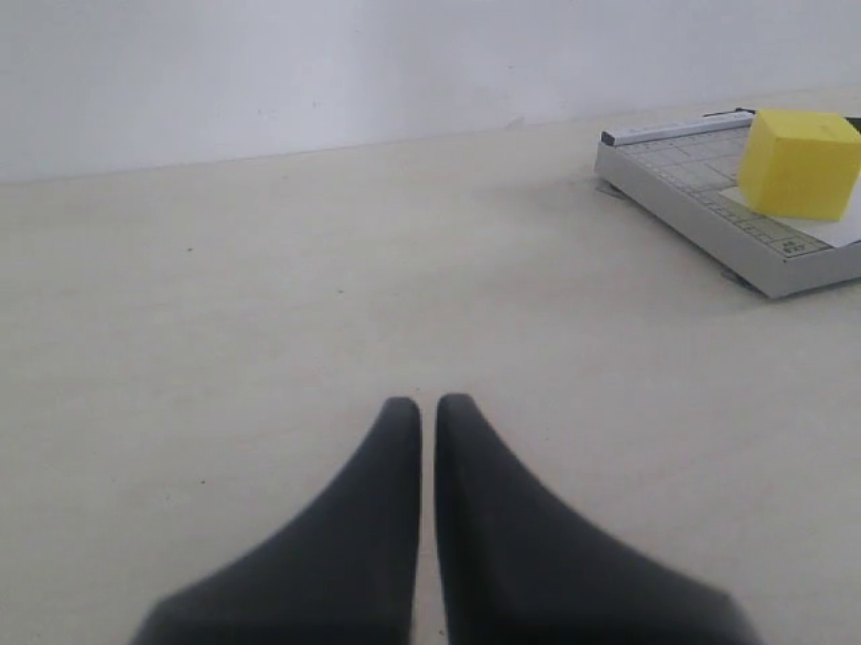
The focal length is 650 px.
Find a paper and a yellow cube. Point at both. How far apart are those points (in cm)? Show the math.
Paper: pixel (838, 234), depth: about 46.0 cm
Yellow cube: pixel (799, 168), depth: about 46.0 cm
Difference across the image: about 5.4 cm
Depth difference = 46.0 - 46.0 = 0.0 cm
Distance = sqrt(difference across the image^2 + depth difference^2) = sqrt(5.4^2 + 0.0^2) = 5.4 cm
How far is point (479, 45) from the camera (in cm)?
66.2
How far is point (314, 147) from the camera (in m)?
0.667
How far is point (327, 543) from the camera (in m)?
0.075
